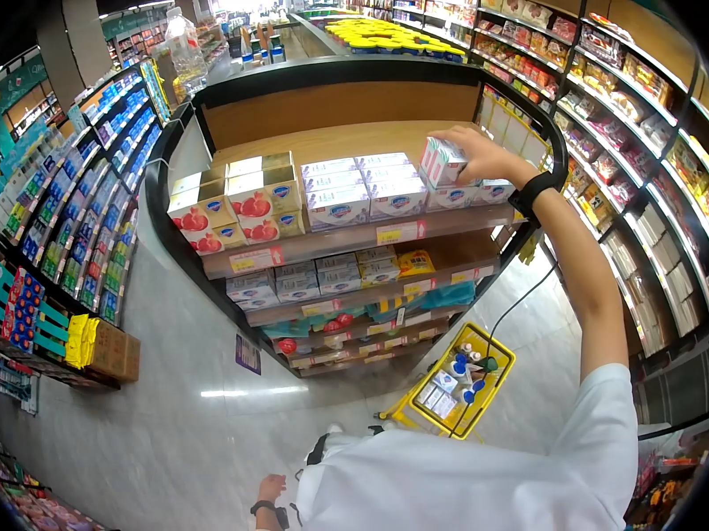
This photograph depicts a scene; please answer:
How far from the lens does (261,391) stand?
131.4cm

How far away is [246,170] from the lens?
358mm

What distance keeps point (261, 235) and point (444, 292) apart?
658mm

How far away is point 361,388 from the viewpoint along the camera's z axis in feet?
4.479

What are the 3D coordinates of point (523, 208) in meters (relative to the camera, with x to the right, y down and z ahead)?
(0.254, -0.085, 0.346)

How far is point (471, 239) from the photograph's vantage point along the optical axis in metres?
0.796

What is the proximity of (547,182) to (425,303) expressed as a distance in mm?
663

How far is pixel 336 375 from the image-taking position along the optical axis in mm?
1404

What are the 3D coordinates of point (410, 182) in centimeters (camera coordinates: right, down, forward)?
(9.5, -14.0, 43.7)

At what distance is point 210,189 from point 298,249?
0.597 ft

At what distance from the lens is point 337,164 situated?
17.83 inches

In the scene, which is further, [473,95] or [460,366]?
[460,366]

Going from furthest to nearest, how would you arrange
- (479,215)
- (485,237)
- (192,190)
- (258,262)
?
1. (485,237)
2. (479,215)
3. (258,262)
4. (192,190)

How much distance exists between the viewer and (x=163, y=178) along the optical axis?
0.316 meters

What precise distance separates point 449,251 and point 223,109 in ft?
2.393

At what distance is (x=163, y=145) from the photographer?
31.2 cm

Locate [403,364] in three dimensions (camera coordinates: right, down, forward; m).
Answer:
(0.277, 0.549, 1.424)

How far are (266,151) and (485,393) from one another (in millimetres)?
1118

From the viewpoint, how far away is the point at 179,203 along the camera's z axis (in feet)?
1.076

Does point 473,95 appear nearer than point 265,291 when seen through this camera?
No

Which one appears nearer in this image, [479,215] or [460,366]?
[479,215]

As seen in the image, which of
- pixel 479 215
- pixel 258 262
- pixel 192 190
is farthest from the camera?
pixel 479 215

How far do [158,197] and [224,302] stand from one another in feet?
0.965
